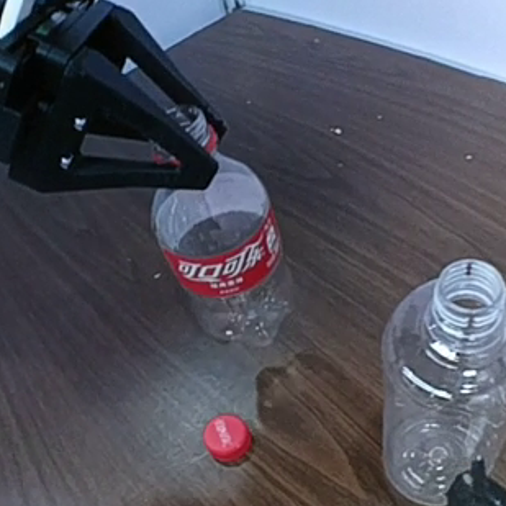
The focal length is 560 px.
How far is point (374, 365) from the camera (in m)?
0.356
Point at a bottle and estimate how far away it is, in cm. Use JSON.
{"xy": [460, 338], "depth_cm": 18.6}
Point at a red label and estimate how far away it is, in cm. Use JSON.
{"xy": [223, 275], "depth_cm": 27.8}
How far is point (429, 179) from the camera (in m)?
0.466
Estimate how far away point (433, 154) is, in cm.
48.9
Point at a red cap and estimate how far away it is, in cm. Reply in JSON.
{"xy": [228, 436], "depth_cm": 33.6}
